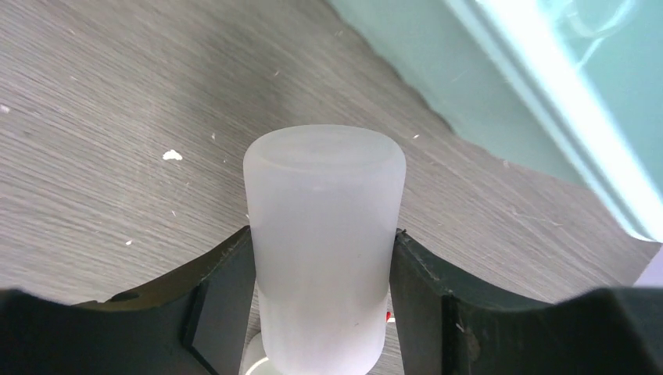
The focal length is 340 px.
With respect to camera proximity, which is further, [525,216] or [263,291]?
[525,216]

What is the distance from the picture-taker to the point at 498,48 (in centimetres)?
9.7

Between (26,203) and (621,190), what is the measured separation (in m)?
0.289

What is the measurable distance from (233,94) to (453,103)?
0.133 meters

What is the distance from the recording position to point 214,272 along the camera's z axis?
0.298ft

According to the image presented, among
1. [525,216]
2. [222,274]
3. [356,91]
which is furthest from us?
[525,216]

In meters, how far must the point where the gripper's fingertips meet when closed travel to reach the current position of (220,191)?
0.101

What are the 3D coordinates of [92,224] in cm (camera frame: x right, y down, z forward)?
(-14.3, 2.0, 20.4)

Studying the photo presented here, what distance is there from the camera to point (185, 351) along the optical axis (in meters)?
0.070

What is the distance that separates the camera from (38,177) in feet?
0.618

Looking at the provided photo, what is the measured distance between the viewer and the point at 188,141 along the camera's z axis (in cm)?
20.7

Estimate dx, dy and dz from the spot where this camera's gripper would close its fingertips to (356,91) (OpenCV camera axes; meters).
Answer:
(0.023, -0.086, 0.082)

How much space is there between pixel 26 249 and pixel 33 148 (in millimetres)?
61

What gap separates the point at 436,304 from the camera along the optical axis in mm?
77

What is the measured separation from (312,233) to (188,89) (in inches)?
5.62

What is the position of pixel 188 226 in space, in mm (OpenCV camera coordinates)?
(-92, 23, 222)

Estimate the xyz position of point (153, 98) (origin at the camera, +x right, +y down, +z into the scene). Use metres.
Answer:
(-0.101, -0.054, 0.195)

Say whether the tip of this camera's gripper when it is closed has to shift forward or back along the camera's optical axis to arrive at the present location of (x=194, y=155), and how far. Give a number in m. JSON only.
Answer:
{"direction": "forward", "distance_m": 0.061}

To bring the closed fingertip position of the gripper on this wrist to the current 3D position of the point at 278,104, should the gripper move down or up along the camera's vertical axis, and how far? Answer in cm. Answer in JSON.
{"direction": "up", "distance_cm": 7.4}

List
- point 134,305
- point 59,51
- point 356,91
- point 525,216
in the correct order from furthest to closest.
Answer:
point 525,216
point 356,91
point 59,51
point 134,305

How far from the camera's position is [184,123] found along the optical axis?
0.667 ft

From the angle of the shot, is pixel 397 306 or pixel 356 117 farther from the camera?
pixel 356 117

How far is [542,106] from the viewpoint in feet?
0.356

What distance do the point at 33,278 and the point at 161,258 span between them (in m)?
0.071

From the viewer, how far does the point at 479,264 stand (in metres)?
0.316

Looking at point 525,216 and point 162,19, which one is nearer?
point 162,19

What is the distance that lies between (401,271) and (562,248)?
0.324 meters
